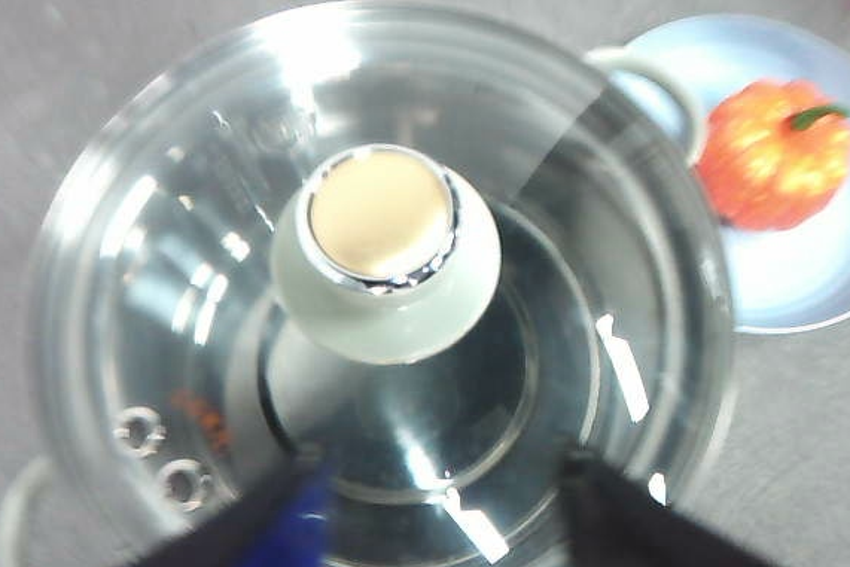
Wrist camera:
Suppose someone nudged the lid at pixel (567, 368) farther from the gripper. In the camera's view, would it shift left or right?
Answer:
Right
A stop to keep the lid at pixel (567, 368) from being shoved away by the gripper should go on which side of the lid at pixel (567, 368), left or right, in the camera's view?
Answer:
Right
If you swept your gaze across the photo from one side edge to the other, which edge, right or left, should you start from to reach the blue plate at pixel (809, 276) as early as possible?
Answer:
Right
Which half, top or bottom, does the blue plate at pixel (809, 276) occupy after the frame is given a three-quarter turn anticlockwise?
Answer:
Bottom
